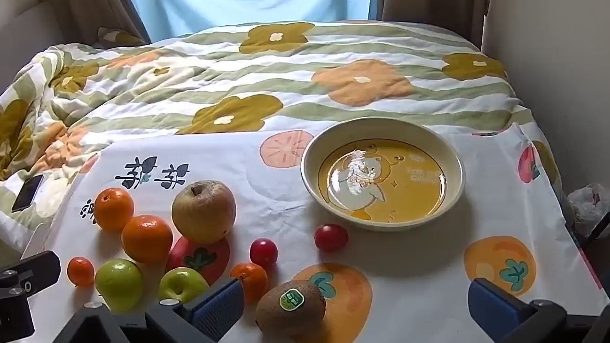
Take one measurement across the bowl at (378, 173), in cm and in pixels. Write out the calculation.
Real size: about 19.6 cm
Opposite edges: (301, 160), (463, 187)
Size in the image = sqrt((463 - 301)^2 + (187 - 160)^2) = 164 px
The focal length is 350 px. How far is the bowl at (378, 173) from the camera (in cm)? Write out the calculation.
Distance from the camera = focal length * real size / size in the image = 350 * 19.6 / 164 = 41.8 cm
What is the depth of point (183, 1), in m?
1.389
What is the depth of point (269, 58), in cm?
109.4
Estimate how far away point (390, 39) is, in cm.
117.9
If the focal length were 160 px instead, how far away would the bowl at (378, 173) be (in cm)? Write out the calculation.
Distance from the camera = focal length * real size / size in the image = 160 * 19.6 / 164 = 19.1 cm
